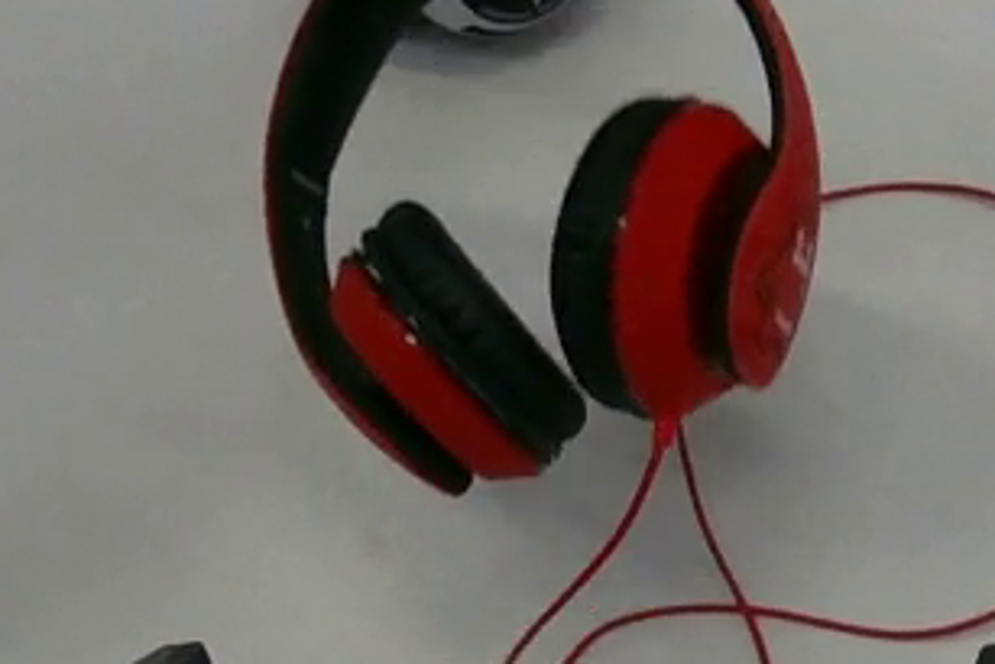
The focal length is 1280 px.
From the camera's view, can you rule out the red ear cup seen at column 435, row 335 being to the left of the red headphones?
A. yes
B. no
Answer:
B
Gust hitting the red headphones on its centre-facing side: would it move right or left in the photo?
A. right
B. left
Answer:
A
